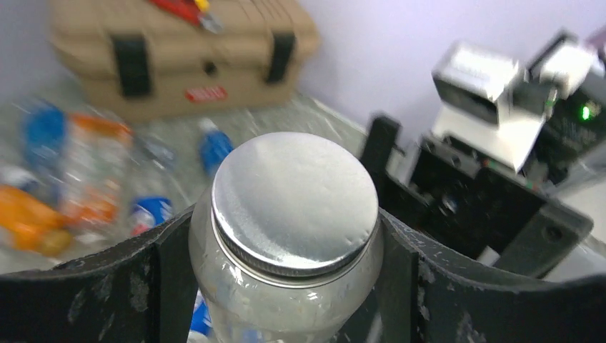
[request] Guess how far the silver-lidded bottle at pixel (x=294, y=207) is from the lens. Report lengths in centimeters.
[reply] 9.7 centimeters.
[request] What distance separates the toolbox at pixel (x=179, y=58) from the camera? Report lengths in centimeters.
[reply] 50.0 centimeters.
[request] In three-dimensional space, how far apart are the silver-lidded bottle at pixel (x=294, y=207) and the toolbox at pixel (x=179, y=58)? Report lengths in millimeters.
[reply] 491 millimeters.
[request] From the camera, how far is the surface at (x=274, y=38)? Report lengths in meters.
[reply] 0.556 meters.
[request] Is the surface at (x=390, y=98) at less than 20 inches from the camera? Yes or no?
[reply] No.
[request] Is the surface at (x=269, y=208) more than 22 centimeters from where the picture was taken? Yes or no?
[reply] No.
